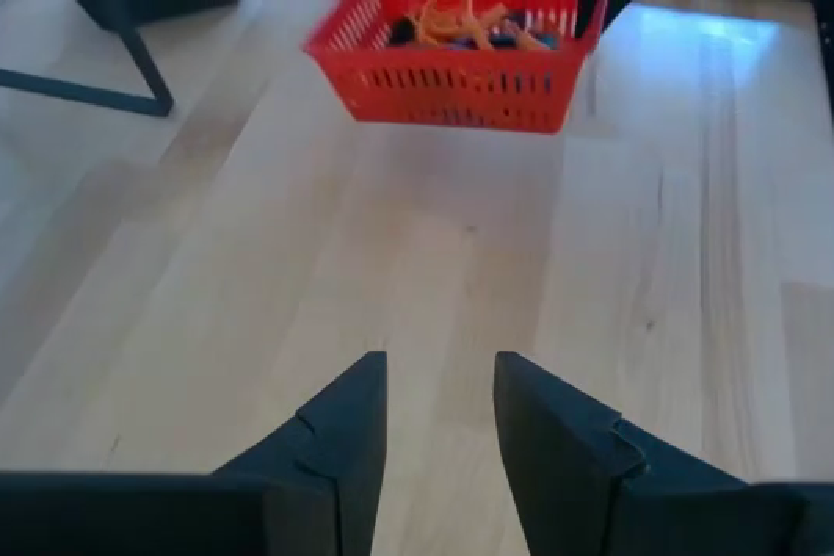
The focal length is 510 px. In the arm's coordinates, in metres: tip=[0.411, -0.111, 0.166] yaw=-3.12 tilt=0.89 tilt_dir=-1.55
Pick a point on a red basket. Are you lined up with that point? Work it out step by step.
Red basket: at (403, 85)
Spot straight below the gripper: (412, 499)
Gap right in the image ≈ -0.004 m
Gap up in the image ≈ 0.191 m
Image right, in the arm's axes = (cos(yaw), sin(yaw)) = (cos(-3.12), sin(-3.12)) = (-1.000, -0.022)
Image up, in the arm's axes = (-sin(yaw), cos(yaw)) = (0.022, -1.000)
Move = gap right * image right + gap up * image up = -0.004 * (-1.000, -0.022) + 0.191 * (0.022, -1.000) = (0.008, -0.191) m
Goal = tip + move = (0.411, -0.111) + (0.008, -0.191) = (0.419, -0.302) m
Length of the move = sqrt(0.008^2 + (-0.191)^2) = 0.191 m
Lined up (within 0.02 m)? 0.191 >= 0.02, so no
